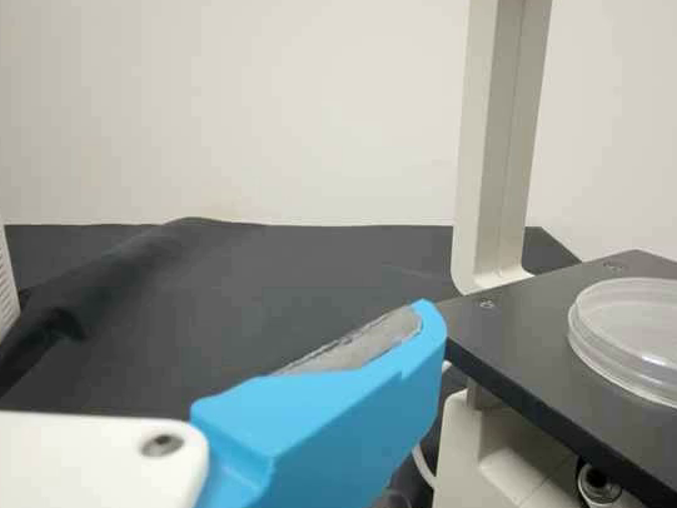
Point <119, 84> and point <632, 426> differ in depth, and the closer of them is point <632, 426>.
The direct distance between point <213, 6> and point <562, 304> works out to 35 inches.
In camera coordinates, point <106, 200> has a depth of 45 inches.
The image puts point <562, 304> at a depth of 11 inches.
